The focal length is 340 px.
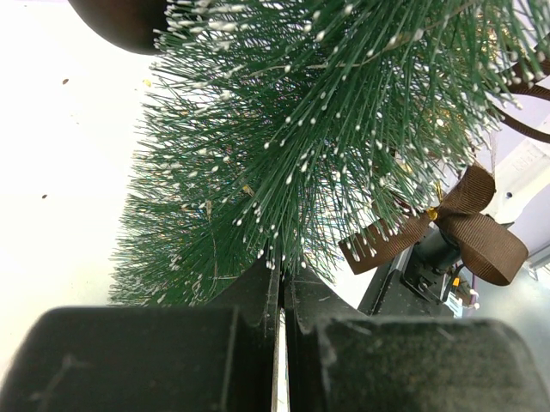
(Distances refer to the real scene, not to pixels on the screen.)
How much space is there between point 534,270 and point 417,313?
491 millimetres

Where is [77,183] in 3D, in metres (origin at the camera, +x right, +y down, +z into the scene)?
(-0.218, -0.025, 0.360)

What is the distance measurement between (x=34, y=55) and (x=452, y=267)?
712 millimetres

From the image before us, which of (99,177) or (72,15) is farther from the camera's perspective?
(72,15)

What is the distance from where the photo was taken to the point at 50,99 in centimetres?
41.8

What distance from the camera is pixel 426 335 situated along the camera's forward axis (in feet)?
0.105

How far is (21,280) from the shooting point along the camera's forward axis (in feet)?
0.906

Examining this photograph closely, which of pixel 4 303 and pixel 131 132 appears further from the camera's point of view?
pixel 131 132

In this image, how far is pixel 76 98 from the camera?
44.1 centimetres

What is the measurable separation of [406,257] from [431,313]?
4.00 inches

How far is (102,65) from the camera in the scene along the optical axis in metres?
0.512

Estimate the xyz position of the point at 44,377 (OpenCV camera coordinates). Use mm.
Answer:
(-21, 15, 30)

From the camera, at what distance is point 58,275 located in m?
0.292

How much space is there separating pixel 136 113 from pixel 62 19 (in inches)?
9.34

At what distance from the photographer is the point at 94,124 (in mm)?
426

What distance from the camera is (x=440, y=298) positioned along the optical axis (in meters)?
0.527

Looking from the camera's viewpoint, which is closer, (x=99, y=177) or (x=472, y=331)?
(x=472, y=331)

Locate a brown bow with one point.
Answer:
[468,225]
